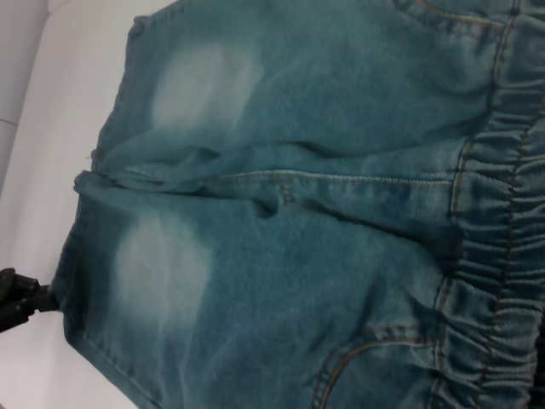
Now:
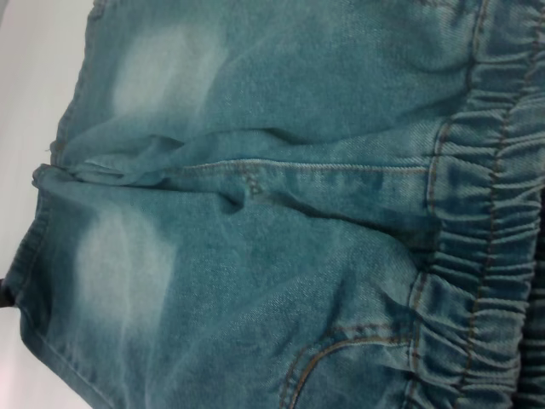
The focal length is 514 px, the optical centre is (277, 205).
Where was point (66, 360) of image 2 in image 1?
[105, 355]
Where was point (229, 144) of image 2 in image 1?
[265, 156]
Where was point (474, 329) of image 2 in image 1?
[496, 327]
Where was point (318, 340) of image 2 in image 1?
[349, 339]
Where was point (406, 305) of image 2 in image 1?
[433, 307]
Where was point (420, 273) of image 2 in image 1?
[446, 278]
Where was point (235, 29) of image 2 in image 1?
[271, 50]
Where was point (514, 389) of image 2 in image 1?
[531, 384]
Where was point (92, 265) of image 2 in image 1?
[131, 266]
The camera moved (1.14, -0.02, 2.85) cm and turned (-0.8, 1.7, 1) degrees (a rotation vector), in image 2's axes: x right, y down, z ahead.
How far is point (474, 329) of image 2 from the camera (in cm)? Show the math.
Same point in image 1: (496, 327)
Lens distortion: small
With the camera's turn undone = (496, 327) rotated by (0.8, -1.7, -1) degrees = (480, 314)
Parallax in y = 314 - 329 = -15 px
Pixels from centre = 314 - 205 = 109 px
Depth = (focal length * move down - pixels from centre * move ahead) / parallax = (514 * (-0.02) - 109 * 2.85) / (-15) = (-10.28 - 310.65) / (-15) = -320.93 / (-15) = 21.4 cm
